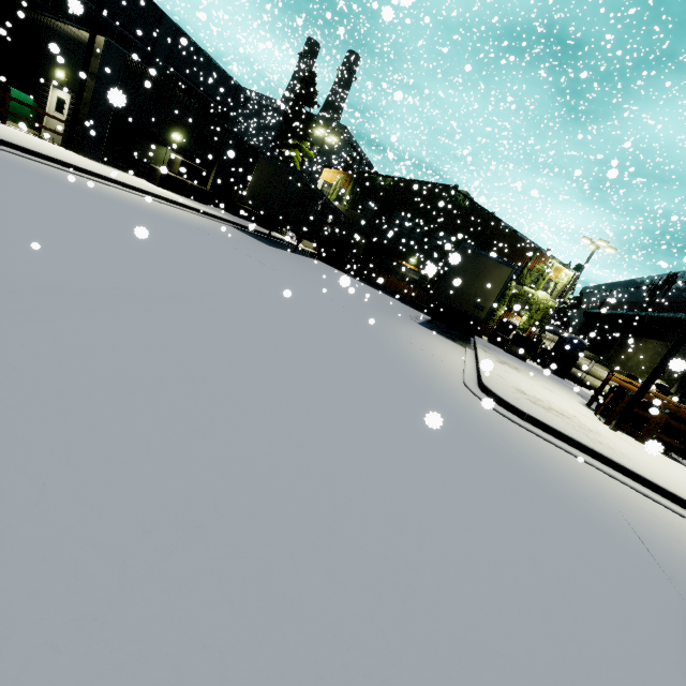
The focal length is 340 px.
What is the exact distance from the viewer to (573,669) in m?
2.29

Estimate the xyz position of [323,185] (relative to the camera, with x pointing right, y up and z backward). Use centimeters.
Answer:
(-196, 1549, -3384)

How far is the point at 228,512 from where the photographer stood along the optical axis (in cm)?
221

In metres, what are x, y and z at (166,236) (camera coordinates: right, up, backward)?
(-4.79, 2.90, -9.31)

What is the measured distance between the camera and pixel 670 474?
8672mm

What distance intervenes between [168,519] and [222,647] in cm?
74

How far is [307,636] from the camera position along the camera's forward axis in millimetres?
1751

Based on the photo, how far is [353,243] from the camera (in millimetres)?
29688

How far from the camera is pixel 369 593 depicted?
2.13 meters

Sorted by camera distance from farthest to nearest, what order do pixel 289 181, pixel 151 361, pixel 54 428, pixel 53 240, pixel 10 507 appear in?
pixel 289 181
pixel 53 240
pixel 151 361
pixel 54 428
pixel 10 507

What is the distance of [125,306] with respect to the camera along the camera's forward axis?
169 inches

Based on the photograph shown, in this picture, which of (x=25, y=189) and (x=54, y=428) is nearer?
(x=54, y=428)

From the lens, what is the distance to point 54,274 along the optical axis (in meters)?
4.19

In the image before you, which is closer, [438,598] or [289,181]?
[438,598]

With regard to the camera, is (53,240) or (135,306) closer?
(135,306)

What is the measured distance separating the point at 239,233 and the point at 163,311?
15.2 metres

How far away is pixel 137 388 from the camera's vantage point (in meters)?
2.95

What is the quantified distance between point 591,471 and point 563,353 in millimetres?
19760

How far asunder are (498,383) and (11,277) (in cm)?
1021

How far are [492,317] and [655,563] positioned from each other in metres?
26.9

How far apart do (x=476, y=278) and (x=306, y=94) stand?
87.8ft

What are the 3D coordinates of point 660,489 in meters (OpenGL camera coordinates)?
(6.53, -3.00, -7.04)

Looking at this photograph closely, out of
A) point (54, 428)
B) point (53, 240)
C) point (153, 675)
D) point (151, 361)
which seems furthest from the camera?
point (53, 240)
